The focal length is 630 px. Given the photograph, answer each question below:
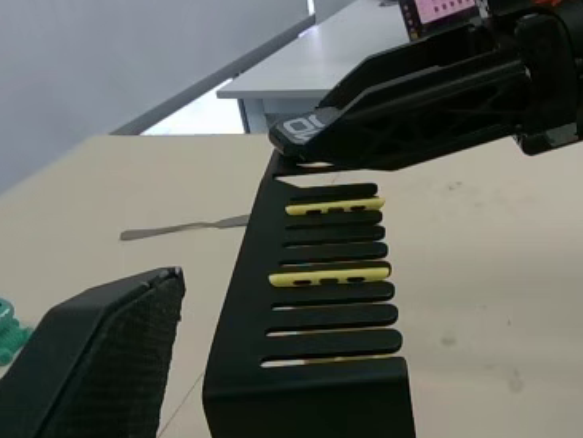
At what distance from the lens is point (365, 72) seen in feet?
0.74

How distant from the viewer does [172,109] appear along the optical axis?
1134mm

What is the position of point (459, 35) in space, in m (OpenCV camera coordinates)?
(0.060, -0.066, 0.223)

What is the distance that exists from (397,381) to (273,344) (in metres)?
0.03

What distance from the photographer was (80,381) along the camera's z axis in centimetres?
6.8

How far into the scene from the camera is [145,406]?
0.288 feet

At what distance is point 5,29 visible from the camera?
2.919ft

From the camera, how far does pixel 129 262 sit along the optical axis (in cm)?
55.8

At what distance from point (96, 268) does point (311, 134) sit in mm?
412

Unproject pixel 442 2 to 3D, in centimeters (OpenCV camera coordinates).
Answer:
(25.0, -36.4, 104.1)

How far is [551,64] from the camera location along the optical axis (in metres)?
0.18

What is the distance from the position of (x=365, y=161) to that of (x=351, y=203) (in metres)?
0.02

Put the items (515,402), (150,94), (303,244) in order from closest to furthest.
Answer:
1. (303,244)
2. (515,402)
3. (150,94)

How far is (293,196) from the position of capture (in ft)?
0.60

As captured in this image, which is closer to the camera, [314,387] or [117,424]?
[117,424]

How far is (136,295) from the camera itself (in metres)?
0.09

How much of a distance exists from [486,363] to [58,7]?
0.85 m

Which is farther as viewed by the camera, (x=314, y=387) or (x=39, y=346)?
(x=314, y=387)

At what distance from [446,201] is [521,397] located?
24.1cm

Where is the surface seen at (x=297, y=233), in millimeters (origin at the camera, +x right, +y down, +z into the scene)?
(1, 4, 180)

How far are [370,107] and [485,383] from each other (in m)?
0.23

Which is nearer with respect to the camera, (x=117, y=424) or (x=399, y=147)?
(x=117, y=424)

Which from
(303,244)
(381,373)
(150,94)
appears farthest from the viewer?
(150,94)
